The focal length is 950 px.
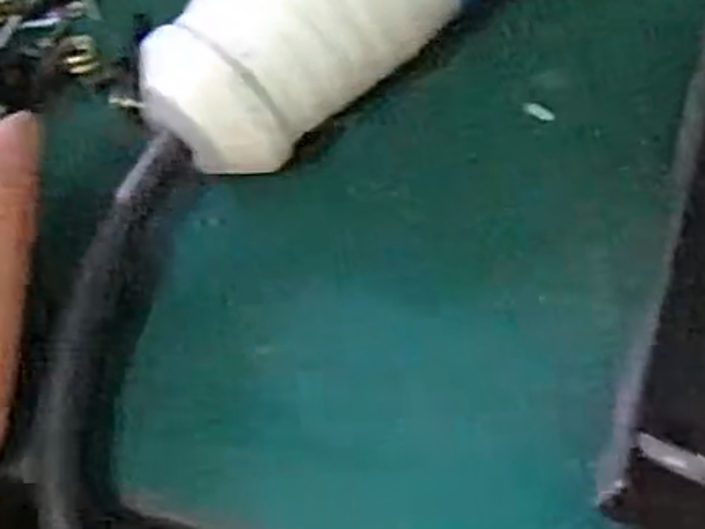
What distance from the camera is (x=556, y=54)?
0.30 metres

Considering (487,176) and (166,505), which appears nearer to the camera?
(166,505)

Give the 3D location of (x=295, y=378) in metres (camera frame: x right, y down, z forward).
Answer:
(-0.015, 0.031, 0.264)

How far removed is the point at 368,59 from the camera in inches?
10.35

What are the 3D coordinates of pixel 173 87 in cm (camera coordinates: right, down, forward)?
(-4.6, -4.6, 24.7)

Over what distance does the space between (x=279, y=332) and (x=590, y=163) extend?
0.347 ft

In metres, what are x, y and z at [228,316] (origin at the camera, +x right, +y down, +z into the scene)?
(-0.033, 0.014, 0.262)

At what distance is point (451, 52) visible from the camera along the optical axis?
0.980ft

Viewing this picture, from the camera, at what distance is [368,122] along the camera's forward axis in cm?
28.8

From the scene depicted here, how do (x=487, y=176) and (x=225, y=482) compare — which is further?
(x=487, y=176)

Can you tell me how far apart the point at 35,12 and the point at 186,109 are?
8.9 cm

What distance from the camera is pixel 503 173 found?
286 mm

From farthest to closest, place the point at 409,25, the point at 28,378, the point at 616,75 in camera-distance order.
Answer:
the point at 616,75, the point at 409,25, the point at 28,378

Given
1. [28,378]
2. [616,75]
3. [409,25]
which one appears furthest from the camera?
[616,75]

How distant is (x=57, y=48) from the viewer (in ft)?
0.98

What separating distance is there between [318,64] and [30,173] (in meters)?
0.08

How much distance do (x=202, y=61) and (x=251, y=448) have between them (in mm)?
101

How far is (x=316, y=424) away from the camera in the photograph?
0.26m

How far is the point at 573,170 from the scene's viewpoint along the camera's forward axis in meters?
0.28

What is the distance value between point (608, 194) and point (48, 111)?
0.17 meters

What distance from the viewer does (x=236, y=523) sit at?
0.24 meters

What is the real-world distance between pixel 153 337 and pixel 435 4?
12.0 centimetres
